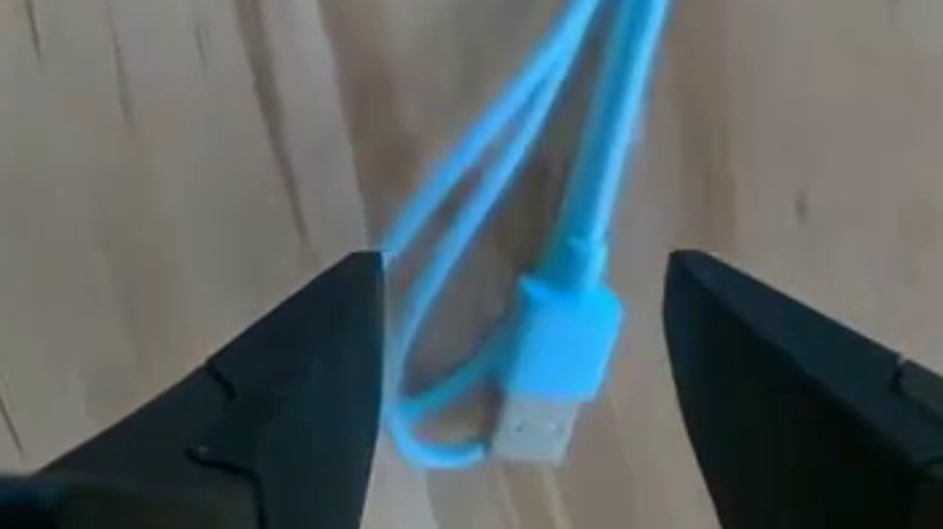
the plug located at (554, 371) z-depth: 12.8 centimeters
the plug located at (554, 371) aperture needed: 1.4 centimeters
